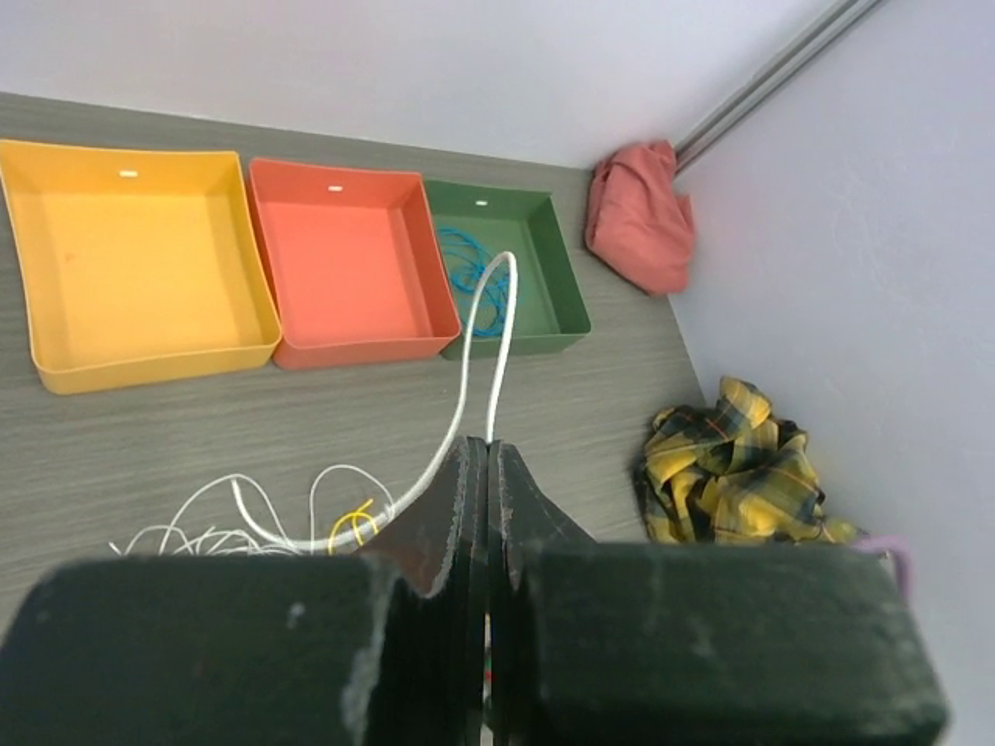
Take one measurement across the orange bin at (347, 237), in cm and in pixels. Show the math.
True size ≈ 20.7 cm
Edge pixels: (340, 168), (370, 361)
Apparent size = √((370 - 340)² + (361 - 168)²) = 195 px
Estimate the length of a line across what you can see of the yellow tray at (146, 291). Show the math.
True size ≈ 20.4 cm
Edge pixels: (122, 151), (162, 379)
Apparent size = √((162 - 122)² + (379 - 151)²) = 231 px
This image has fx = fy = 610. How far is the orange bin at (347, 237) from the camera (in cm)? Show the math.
Depth = focal length × true size / apparent size = 610 × 20.7 / 195 = 64.8 cm
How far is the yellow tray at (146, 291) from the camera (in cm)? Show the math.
Depth = focal length × true size / apparent size = 610 × 20.4 / 231 = 53.9 cm
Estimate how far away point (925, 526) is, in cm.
70.0
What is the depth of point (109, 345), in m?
0.518
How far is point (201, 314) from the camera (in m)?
0.566
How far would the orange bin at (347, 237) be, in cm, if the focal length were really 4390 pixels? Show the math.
Depth = focal length × true size / apparent size = 4390 × 20.7 / 195 = 466.0 cm
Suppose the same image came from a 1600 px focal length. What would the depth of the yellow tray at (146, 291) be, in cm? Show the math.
Depth = focal length × true size / apparent size = 1600 × 20.4 / 231 = 141.3 cm
